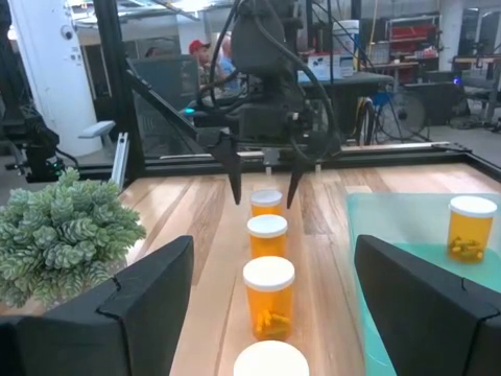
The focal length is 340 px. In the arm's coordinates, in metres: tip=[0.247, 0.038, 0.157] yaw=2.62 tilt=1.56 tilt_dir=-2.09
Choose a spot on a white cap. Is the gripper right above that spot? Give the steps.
White cap: at (270, 358)
Going straight down, the gripper lands: below the image
Offset right in the image ≈ 0.003 m
Offset up in the image ≈ 0.065 m
Image right, in the arm's axes = (cos(yaw), sin(yaw)) = (cos(2.62), sin(2.62)) = (-0.867, 0.498)
Image up, in the arm's axes = (-sin(yaw), cos(yaw)) = (-0.498, -0.867)
Move = offset right · image right + offset up · image up = 0.003 · (-0.867, 0.498) + 0.065 · (-0.498, -0.867) = (-0.035, -0.055) m
Goal = tip + move = (0.247, 0.038) + (-0.035, -0.055) = (0.212, -0.017) m
Length of the move = √((-0.035)² + (-0.055)²) = 0.065 m
Lined up (within 0.02 m)? 0.065 ≥ 0.02, so no
